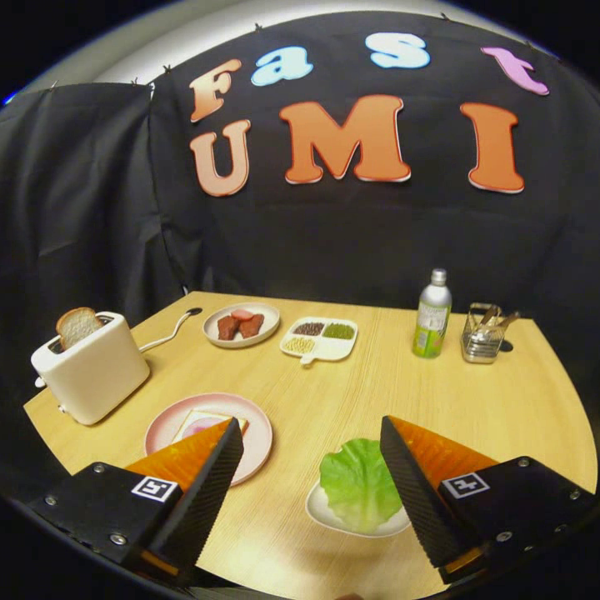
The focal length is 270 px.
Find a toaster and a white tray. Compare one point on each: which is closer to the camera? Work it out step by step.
Toaster: pixel (92, 373), depth ~ 35.0 cm
White tray: pixel (332, 348), depth ~ 56.7 cm
Compare the depths: 35.0 < 56.7
Answer: toaster
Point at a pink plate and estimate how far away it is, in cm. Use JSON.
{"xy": [222, 402], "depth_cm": 40.8}
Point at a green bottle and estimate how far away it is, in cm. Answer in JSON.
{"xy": [436, 298], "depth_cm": 44.7}
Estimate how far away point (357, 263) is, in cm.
81.3
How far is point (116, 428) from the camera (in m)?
0.357
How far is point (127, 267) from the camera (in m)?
1.003
